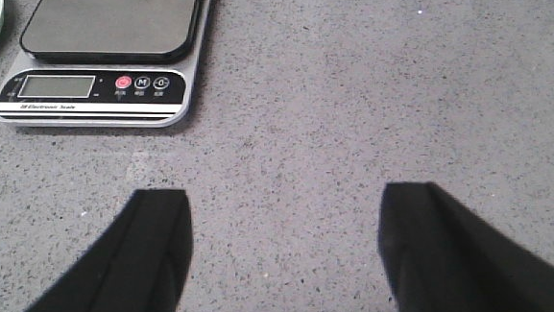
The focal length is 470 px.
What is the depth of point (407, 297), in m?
0.091
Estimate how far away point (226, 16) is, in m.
0.444
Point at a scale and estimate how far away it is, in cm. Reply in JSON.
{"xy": [111, 39], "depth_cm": 37.7}
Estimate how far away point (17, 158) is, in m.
0.350
